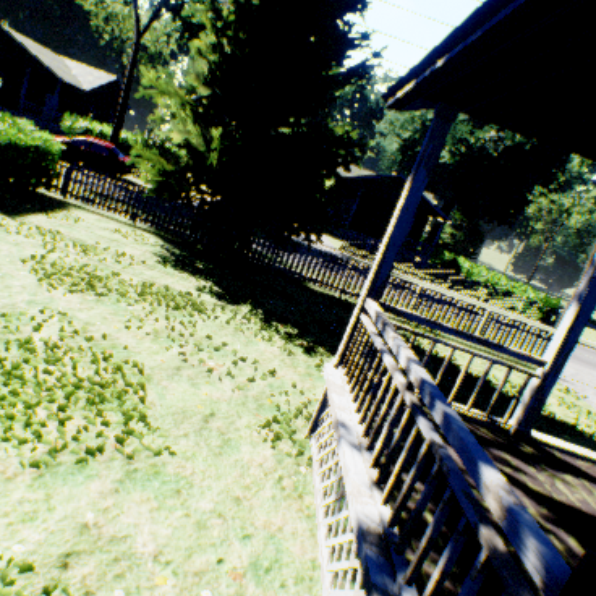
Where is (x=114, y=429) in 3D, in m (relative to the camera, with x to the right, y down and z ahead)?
(-1.99, 1.42, 5.42)

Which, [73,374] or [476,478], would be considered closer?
[476,478]

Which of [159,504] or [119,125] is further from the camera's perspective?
[119,125]

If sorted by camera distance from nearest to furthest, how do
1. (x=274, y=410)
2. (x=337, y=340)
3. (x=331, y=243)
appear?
1. (x=274, y=410)
2. (x=337, y=340)
3. (x=331, y=243)

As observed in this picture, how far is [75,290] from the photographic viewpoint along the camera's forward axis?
8933 millimetres

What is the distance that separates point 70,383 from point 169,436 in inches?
54.4

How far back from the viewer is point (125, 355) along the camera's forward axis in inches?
287

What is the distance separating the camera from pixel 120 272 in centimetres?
1119

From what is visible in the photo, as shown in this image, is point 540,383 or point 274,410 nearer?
point 540,383

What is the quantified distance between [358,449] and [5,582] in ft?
9.53

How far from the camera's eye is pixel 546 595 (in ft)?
6.57

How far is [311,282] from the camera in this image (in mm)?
18281

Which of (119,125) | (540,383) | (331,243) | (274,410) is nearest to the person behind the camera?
(540,383)

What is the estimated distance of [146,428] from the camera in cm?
571

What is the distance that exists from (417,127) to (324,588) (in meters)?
62.0

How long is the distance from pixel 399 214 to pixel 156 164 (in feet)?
38.2

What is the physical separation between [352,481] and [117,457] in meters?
2.35

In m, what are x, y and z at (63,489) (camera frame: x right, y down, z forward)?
(-2.03, 1.66, 4.31)

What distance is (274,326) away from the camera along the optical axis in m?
11.5

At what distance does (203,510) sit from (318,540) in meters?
1.16

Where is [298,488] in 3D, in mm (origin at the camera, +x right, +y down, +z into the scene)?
(-14, 2114, 5744)

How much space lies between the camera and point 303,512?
17.5ft

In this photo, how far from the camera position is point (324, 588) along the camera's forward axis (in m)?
4.35
